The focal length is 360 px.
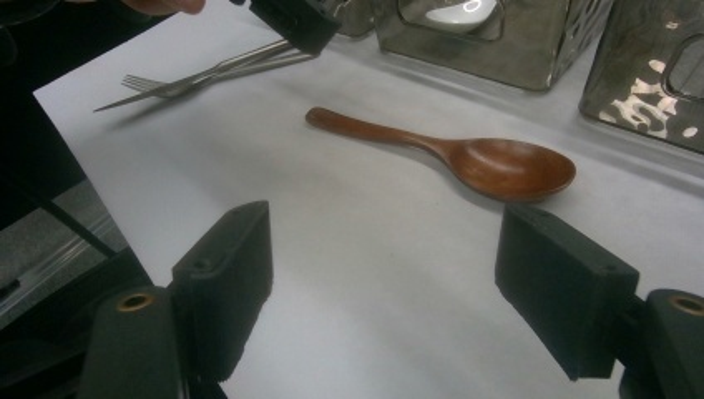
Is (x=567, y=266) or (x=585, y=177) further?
(x=585, y=177)

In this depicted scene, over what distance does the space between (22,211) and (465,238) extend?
169.4 centimetres

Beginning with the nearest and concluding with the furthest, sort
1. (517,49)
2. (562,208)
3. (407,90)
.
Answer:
(562,208), (517,49), (407,90)

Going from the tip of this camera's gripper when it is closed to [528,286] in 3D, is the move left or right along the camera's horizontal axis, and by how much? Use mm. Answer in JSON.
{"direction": "right", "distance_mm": 34}

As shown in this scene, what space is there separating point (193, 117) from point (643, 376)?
34.0 cm

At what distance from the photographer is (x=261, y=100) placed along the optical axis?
314mm

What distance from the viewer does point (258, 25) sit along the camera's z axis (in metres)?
0.408

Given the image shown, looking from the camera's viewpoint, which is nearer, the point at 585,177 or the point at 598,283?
the point at 598,283

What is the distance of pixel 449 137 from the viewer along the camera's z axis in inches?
9.35

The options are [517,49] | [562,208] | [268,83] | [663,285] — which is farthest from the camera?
[268,83]

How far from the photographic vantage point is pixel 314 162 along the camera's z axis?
0.252 m

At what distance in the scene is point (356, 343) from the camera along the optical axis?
0.560 ft

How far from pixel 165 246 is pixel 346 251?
12.4cm

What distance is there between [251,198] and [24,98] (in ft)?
4.325

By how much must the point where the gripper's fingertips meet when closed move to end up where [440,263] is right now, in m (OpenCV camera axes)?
(0.037, 0.026, 0.073)

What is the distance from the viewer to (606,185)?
0.625ft

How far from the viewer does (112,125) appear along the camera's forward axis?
345 mm

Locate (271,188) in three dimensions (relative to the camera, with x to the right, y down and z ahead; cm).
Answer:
(-5.4, -0.7, 24.6)

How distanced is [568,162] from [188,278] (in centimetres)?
19.1

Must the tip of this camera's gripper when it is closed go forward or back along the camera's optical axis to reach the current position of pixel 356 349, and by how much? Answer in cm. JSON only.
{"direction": "forward", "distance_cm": 5.6}

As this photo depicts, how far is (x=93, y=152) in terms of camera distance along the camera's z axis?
32.3 cm

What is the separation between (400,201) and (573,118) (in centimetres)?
12.0

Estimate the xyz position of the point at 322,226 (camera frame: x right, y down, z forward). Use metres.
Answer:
(-0.017, 0.016, 0.216)

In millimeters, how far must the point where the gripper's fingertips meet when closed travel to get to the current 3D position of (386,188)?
112

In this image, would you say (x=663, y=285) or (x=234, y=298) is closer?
(x=234, y=298)

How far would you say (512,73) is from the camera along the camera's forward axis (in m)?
0.242

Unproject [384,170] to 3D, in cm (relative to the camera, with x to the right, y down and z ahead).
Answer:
(2.1, -1.9, 23.3)
